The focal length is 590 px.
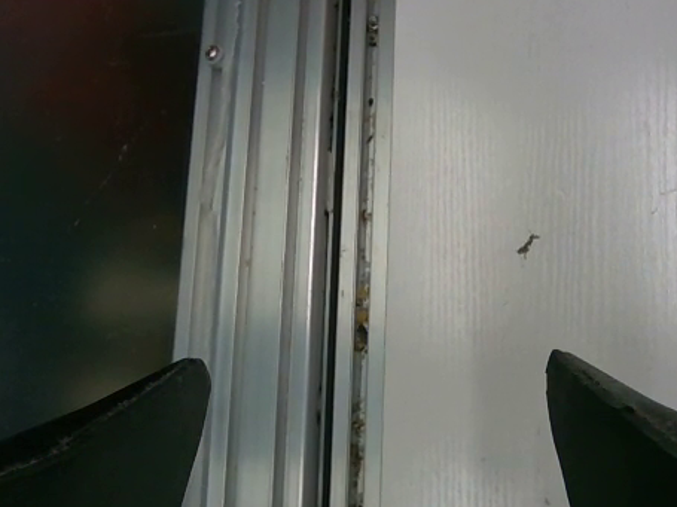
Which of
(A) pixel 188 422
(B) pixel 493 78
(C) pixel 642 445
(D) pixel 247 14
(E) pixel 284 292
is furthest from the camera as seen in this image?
(D) pixel 247 14

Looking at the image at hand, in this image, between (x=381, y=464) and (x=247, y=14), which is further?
(x=247, y=14)

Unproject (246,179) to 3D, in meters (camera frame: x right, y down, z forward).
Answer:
(-0.053, -0.042, 0.350)

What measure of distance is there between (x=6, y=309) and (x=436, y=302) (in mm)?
300

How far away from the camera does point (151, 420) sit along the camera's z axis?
11.7 cm

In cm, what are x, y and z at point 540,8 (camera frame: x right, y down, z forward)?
(10.1, -12.2, 29.2)

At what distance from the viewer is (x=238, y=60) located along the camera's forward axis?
1.224 feet

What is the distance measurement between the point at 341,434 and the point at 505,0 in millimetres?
239

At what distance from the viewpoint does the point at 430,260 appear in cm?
28.7

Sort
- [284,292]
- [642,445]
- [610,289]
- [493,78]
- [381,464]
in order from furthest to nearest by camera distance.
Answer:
[284,292] → [493,78] → [381,464] → [610,289] → [642,445]

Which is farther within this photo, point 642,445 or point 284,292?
point 284,292

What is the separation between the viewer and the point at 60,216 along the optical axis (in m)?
0.410

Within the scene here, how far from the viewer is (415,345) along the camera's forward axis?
280 mm

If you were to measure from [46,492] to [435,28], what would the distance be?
11.54 inches

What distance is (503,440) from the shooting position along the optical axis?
25.1 cm

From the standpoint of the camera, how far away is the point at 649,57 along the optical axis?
263mm

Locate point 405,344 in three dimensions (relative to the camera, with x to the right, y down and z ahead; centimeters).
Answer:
(3.3, 4.4, 28.2)

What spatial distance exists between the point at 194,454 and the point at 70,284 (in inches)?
11.28

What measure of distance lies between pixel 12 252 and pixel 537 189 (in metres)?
0.350

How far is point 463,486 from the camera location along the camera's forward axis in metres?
0.254

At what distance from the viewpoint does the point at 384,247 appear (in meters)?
0.310

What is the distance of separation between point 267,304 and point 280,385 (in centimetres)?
4.5
